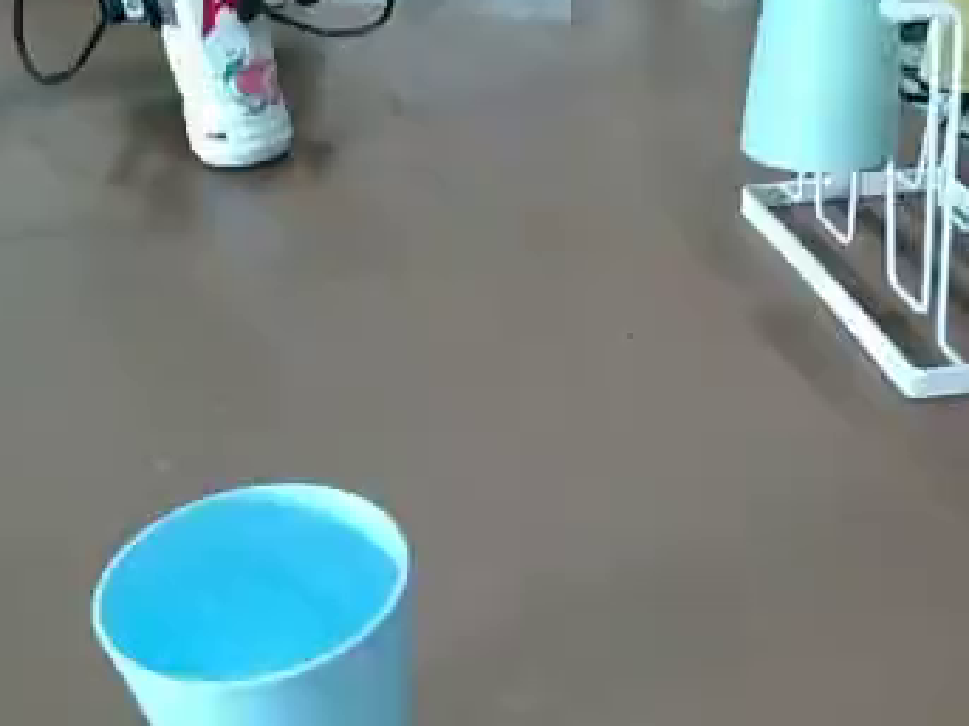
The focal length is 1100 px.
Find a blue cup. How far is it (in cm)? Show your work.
Location: (820, 114)
Edge pixels: (752, 60), (896, 60)
Size in the image = 896 - 752 = 144 px
Physical size ≈ 6.5 cm
Depth = focal length × physical size / size in the image = 1100 × 6.5 / 144 = 49.7 cm
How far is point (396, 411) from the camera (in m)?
0.49
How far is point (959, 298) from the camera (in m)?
0.55
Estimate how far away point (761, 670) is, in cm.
36.1
